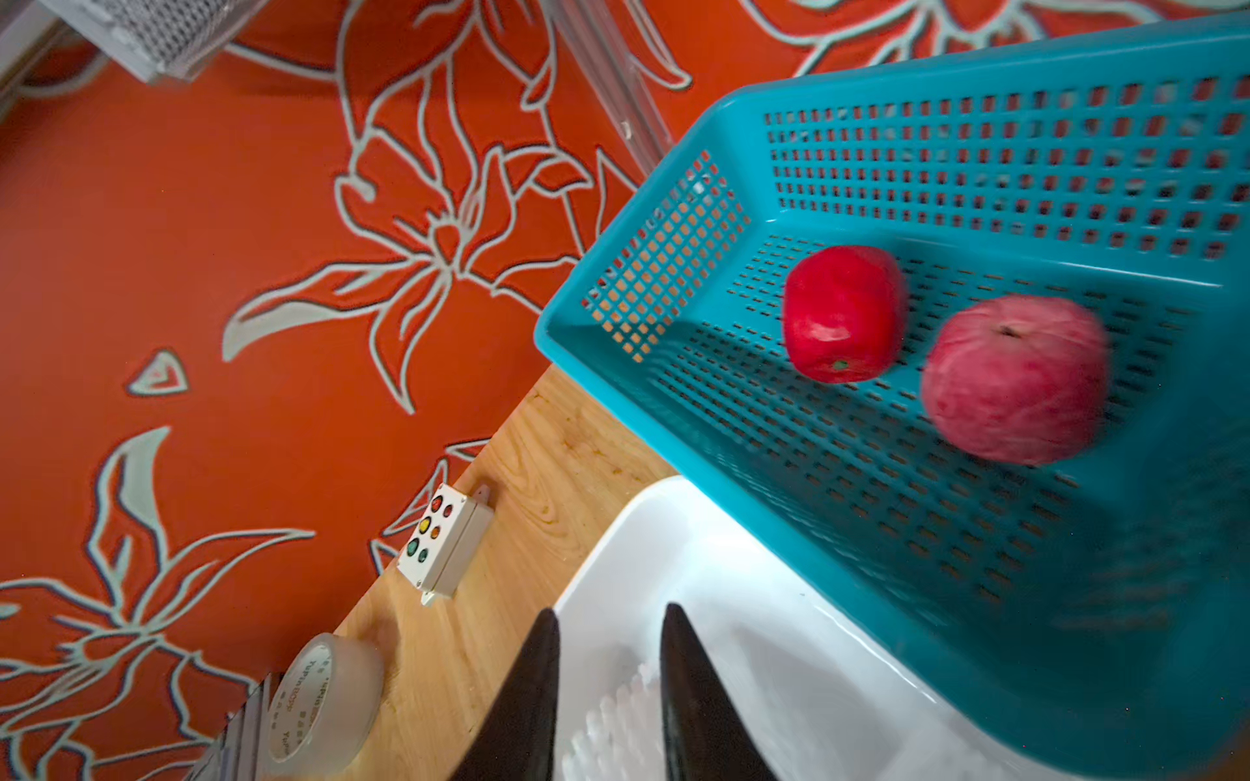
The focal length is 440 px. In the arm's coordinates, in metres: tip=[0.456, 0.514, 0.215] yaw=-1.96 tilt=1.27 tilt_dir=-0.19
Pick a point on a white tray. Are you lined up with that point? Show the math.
White tray: at (835, 709)
Spot straight below the gripper: (826, 735)
Gap right in the image ~ 0.007 m
Gap up in the image ~ 0.009 m
Image right, in the arm's axes = (cos(yaw), sin(yaw)) = (cos(-1.96), sin(-1.96)) = (-0.379, -0.925)
Image up, in the arm's axes = (-sin(yaw), cos(yaw)) = (0.925, -0.379)
Move = gap right * image right + gap up * image up = 0.007 * (-0.379, -0.925) + 0.009 * (0.925, -0.379) = (0.006, -0.010) m
Target = tip + move = (0.456, 0.514) + (0.006, -0.010) = (0.462, 0.504) m
Length of the move = sqrt(0.006**2 + (-0.010)**2) = 0.012 m
Lined up (within 0.02 m)? 0.012 < 0.02, so yes
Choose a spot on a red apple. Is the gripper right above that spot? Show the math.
Red apple: at (1013, 386)
Spot straight below the gripper: (826, 735)
Gap right in the image ~ 0.123 m
Gap up in the image ~ 0.098 m
Image right, in the arm's axes = (cos(yaw), sin(yaw)) = (cos(-1.96), sin(-1.96)) = (-0.379, -0.925)
Image up, in the arm's axes = (-sin(yaw), cos(yaw)) = (0.925, -0.379)
Move = gap right * image right + gap up * image up = 0.123 * (-0.379, -0.925) + 0.098 * (0.925, -0.379) = (0.044, -0.151) m
Target = tip + move = (0.456, 0.514) + (0.044, -0.151) = (0.500, 0.363) m
Length of the move = sqrt(0.044**2 + (-0.151)**2) = 0.157 m
Lined up (within 0.02 m)? 0.157 >= 0.02, so no
